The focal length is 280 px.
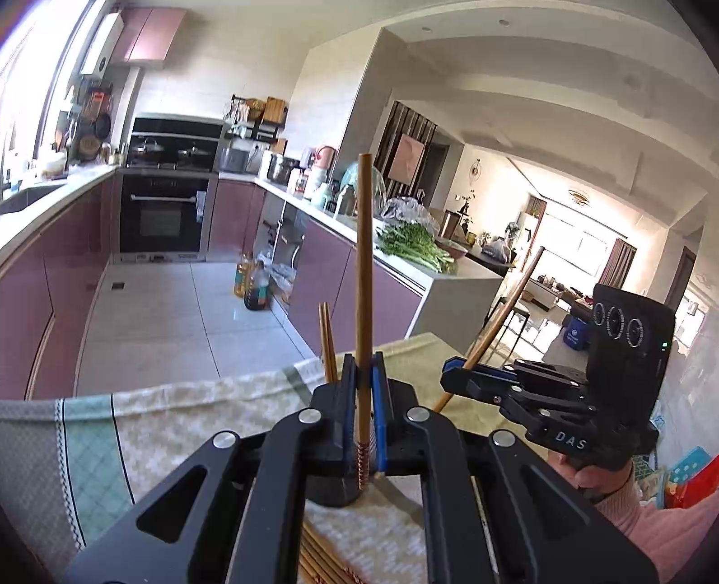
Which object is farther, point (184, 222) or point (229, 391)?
point (184, 222)

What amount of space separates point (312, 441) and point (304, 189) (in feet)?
6.40

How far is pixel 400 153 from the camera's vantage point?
3.44 m

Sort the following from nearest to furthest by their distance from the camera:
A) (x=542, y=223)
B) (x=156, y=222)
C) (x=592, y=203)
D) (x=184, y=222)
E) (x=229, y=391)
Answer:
(x=229, y=391) → (x=156, y=222) → (x=184, y=222) → (x=592, y=203) → (x=542, y=223)

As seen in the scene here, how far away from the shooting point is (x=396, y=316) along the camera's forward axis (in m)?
0.96

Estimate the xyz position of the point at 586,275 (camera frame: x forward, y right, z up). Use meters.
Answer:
(4.664, 5.068, 0.365)

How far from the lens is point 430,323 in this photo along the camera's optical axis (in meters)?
0.95

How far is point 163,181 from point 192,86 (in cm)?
103.7

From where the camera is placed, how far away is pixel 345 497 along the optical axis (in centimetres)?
23.4

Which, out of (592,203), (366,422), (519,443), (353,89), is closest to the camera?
(519,443)

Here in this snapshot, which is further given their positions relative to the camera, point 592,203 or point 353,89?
point 592,203

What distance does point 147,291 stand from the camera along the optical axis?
154.5 centimetres

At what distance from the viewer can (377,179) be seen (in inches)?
68.10

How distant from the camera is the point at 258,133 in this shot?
231.6 cm

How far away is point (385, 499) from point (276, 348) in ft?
4.60

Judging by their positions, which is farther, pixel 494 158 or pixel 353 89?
pixel 494 158

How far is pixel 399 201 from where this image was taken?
1275 millimetres

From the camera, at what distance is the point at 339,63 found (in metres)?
1.68

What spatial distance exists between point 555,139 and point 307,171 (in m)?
3.01

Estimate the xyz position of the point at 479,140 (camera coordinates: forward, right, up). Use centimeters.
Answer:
(386.3, 202.1, 255.1)

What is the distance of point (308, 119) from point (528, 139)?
9.827ft

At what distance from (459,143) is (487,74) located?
7.804 ft

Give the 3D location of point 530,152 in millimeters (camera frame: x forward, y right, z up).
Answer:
(3334, 2670, 2167)
